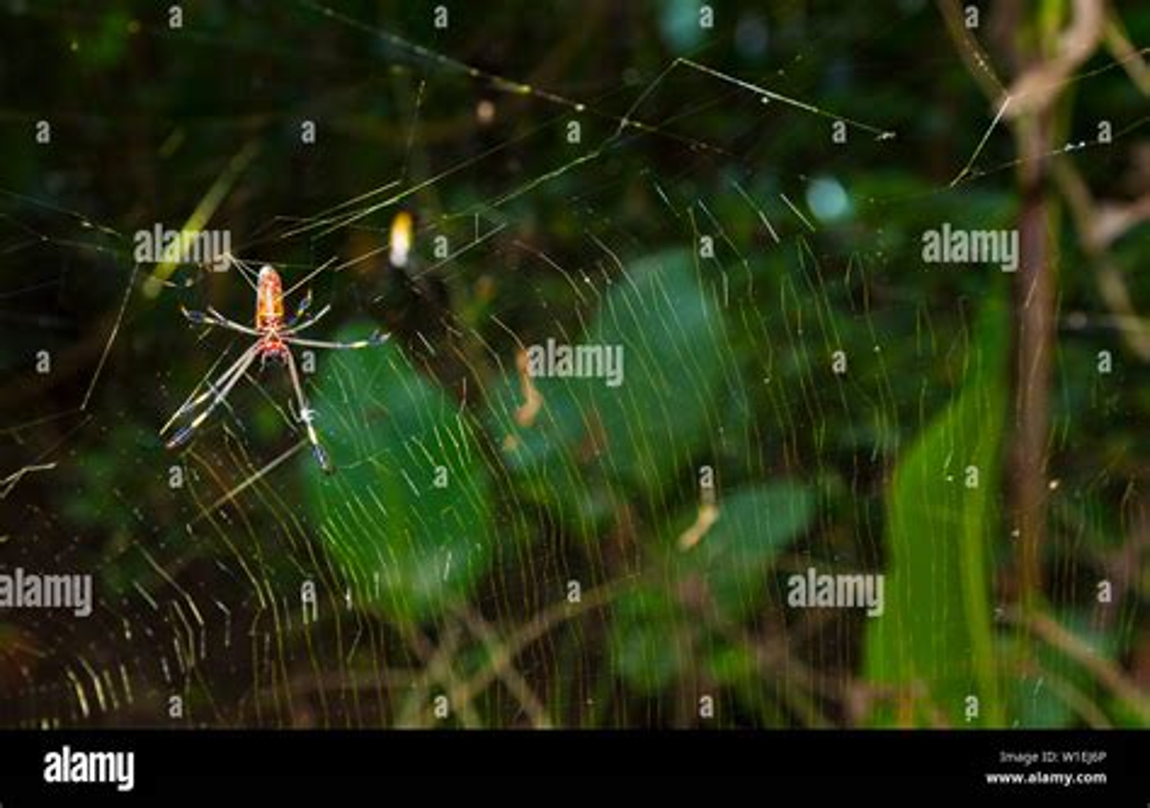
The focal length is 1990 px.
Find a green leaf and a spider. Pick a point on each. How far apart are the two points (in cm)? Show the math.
Green leaf: at (944, 552), depth ≈ 79.0 cm
Spider: at (263, 350), depth ≈ 78.5 cm
Difference across the image ≈ 28.1 cm
Depth difference = 79.0 - 78.5 = 0.5 cm
Distance = √(difference across the image² + depth difference²) = √(28.1² + 0.5²) = 28.1 cm
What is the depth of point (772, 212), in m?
0.789
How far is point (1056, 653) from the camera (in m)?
0.788
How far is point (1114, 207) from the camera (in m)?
0.785
